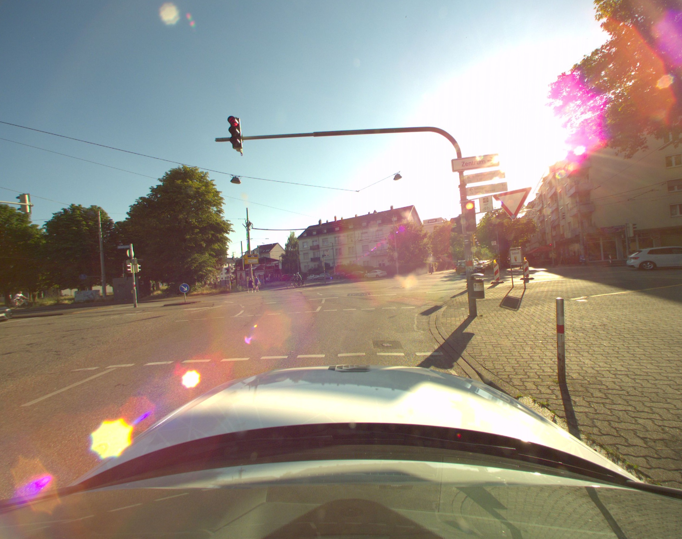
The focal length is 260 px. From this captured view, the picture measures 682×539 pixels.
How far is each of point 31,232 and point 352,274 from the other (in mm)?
47529

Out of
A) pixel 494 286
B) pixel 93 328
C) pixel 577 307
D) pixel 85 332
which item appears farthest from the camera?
pixel 494 286

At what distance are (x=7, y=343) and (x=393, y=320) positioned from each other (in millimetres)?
12603

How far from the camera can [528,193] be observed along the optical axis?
620 cm

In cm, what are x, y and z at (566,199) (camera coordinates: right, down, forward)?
(3293, -1012, 3811)

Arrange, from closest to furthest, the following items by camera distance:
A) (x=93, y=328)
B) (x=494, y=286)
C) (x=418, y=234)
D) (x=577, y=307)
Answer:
(x=577, y=307)
(x=93, y=328)
(x=494, y=286)
(x=418, y=234)

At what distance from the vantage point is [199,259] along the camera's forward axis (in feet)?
99.9

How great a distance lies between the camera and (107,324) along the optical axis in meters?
10.4

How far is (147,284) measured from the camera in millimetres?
31571

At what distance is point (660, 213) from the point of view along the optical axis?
2895 centimetres

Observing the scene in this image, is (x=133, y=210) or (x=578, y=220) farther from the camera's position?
(x=578, y=220)

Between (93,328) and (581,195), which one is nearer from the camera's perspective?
(93,328)

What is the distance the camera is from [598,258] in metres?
31.7

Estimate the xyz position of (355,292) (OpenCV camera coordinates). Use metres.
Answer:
(0.59, 1.43, 15.14)

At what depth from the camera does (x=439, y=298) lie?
10.9 meters

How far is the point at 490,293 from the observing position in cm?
1063

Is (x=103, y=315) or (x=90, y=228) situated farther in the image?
(x=90, y=228)

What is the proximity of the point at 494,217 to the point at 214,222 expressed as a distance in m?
42.5

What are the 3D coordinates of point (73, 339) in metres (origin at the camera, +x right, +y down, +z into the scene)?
(-8.45, 2.18, 7.92)

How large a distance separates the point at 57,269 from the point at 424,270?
53501 mm

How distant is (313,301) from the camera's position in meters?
12.1

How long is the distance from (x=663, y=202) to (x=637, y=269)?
2134 cm

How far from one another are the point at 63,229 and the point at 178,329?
40.7 m
